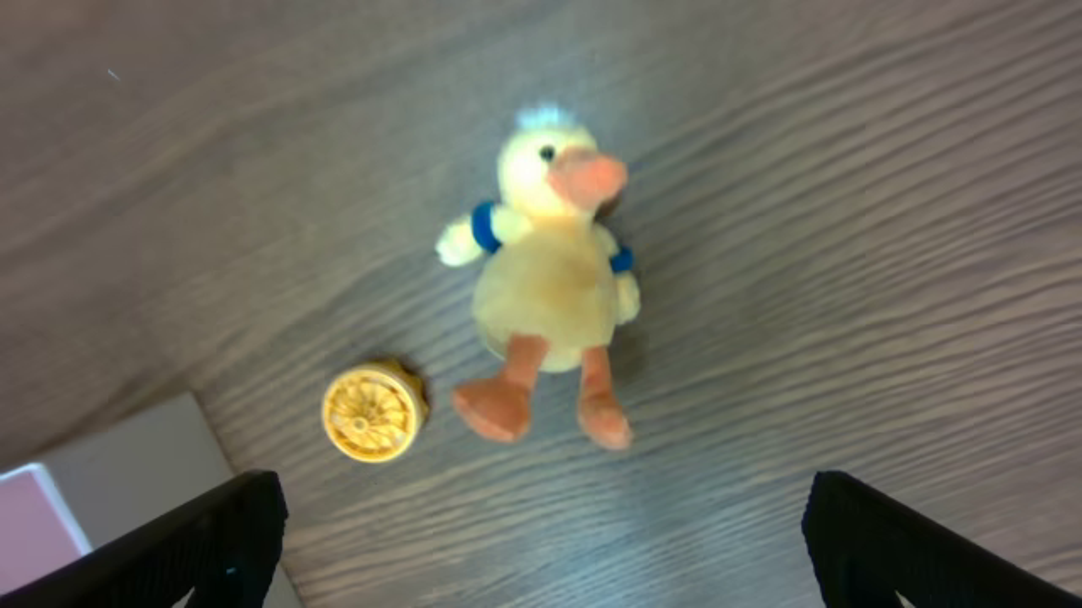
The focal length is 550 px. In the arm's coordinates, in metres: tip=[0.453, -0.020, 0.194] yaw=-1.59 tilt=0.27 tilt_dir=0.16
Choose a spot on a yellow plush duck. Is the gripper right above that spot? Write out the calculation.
Yellow plush duck: pixel (558, 289)
Spot straight below the gripper: (553, 335)
Error right in the image ≈ 0.002 m
Error up in the image ≈ 0.018 m
Image right, in the arm's axes = (cos(yaw), sin(yaw)) = (cos(-1.59), sin(-1.59)) = (-0.019, -1.000)
Image up, in the arm's axes = (-sin(yaw), cos(yaw)) = (1.000, -0.019)
Move = error right · image right + error up · image up = 0.002 · (-0.019, -1.000) + 0.018 · (1.000, -0.019) = (0.018, -0.002) m
Target = tip + move = (0.453, -0.020) + (0.018, -0.002) = (0.471, -0.022) m
Distance to move = √(0.018² + (-0.002)²) = 0.018 m
Lined up (within 0.02 m)? 0.018 < 0.02, so yes
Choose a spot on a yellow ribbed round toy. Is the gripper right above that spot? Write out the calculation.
Yellow ribbed round toy: pixel (374, 402)
Spot straight below the gripper: (553, 335)
Error right in the image ≈ -0.093 m
Error up in the image ≈ -0.048 m
Image right, in the arm's axes = (cos(yaw), sin(yaw)) = (cos(-1.59), sin(-1.59)) = (-0.019, -1.000)
Image up, in the arm's axes = (-sin(yaw), cos(yaw)) = (1.000, -0.019)
Move = error right · image right + error up · image up = -0.093 · (-0.019, -1.000) + (-0.048) · (1.000, -0.019) = (-0.046, 0.094) m
Target = tip + move = (0.453, -0.020) + (-0.046, 0.094) = (0.407, 0.074) m
Distance to move = √((-0.046)² + 0.094²) = 0.105 m
Lined up (within 0.02 m)? 0.105 ≥ 0.02, so no
